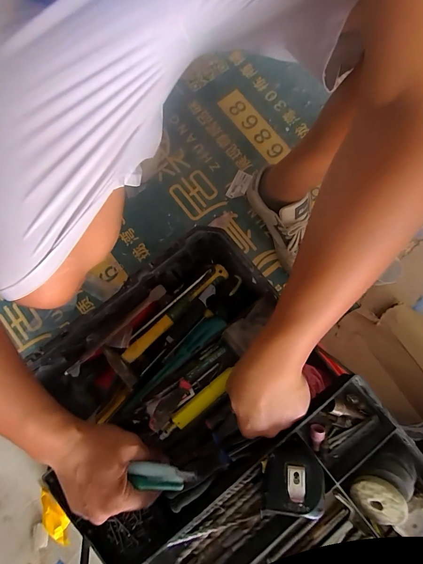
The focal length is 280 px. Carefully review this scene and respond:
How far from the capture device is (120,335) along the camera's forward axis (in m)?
0.526

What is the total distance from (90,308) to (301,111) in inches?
27.50

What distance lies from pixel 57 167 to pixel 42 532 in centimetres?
65.4

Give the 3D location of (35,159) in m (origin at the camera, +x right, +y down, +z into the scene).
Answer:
(-0.190, -0.132, 0.306)

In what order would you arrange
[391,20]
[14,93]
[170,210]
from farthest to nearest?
[170,210] → [14,93] → [391,20]

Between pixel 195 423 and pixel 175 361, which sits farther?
pixel 175 361

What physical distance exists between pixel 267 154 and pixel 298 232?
0.251m

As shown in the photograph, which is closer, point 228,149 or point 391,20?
point 391,20

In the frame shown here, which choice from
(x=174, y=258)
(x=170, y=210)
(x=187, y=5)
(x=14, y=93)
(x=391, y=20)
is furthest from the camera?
(x=170, y=210)

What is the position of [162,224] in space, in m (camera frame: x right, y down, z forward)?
(-0.114, -0.134, 0.665)

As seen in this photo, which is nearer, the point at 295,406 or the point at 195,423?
the point at 295,406

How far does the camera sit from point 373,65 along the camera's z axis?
0.612 feet

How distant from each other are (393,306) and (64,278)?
632mm

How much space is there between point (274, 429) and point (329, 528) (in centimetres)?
14.1

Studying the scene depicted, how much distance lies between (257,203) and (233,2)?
342 mm

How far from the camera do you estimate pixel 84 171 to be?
31.4 cm

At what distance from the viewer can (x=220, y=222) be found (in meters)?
0.665

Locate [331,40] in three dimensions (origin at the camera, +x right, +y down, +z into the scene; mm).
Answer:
(125, -251, 297)

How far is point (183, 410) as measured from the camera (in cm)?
42.4

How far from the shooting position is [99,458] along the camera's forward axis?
0.329m

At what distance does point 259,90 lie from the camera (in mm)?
718

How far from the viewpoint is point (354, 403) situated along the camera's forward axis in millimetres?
365

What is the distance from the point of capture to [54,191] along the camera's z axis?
310 millimetres
